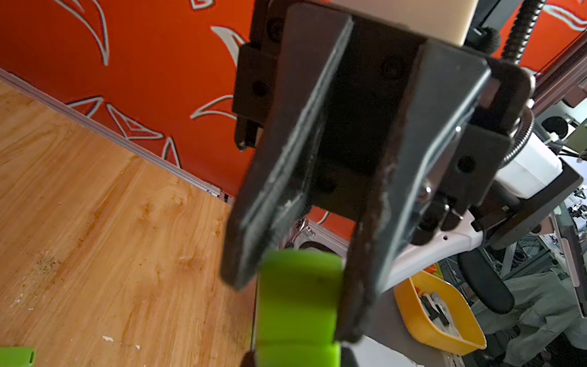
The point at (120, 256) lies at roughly 46.5 centimeters from the camera.
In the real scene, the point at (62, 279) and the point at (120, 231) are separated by 9.8 centimeters, point to point.
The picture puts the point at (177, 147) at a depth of 70.1 centimeters.
